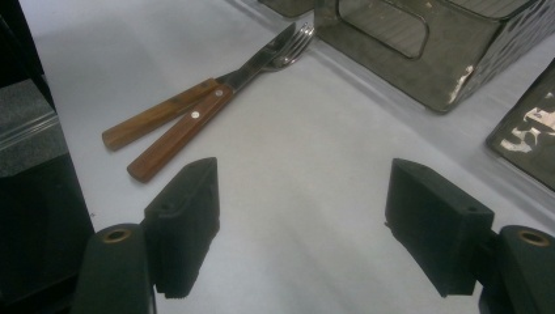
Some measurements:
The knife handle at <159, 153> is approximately 1.5 cm in width.
